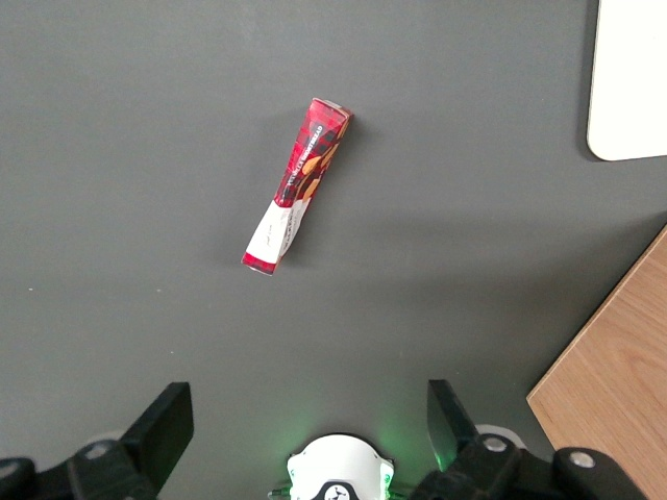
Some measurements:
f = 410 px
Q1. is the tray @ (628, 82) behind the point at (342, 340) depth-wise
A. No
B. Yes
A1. A. No

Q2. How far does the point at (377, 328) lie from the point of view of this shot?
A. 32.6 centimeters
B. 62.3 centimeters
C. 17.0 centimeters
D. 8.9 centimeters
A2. B. 62.3 centimeters

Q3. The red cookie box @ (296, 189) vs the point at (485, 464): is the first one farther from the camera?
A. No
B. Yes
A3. B. Yes

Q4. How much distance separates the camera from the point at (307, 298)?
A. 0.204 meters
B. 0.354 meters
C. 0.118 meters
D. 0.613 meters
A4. D. 0.613 meters

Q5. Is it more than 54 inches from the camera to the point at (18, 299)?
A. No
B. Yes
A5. A. No

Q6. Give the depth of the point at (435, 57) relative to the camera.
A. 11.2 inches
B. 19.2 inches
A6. B. 19.2 inches

